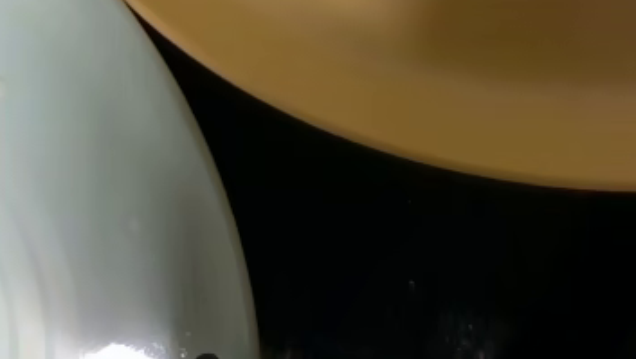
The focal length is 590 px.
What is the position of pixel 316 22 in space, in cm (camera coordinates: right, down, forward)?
(-0.1, -2.5, 9.4)

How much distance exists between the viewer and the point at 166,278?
0.10 m

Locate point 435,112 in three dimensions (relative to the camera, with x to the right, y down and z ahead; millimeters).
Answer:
(17, -10, 91)

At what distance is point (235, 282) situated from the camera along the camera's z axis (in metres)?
0.10

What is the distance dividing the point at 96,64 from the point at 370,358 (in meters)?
0.07

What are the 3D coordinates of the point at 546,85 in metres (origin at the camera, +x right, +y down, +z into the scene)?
(0.034, -0.014, 0.092)

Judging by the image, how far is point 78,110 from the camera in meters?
0.10

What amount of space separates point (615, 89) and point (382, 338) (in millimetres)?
55

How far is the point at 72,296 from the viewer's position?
102mm

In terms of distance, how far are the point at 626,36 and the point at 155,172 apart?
7.6 centimetres

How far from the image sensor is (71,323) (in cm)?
10.3

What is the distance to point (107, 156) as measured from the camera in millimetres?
100

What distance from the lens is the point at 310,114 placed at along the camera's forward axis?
0.289ft

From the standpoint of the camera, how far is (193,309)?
0.330 feet

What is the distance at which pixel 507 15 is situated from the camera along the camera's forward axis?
3.67 inches

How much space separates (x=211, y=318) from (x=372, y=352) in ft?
0.10

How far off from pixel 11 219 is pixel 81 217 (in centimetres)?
1.4

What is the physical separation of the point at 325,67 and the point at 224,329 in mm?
48
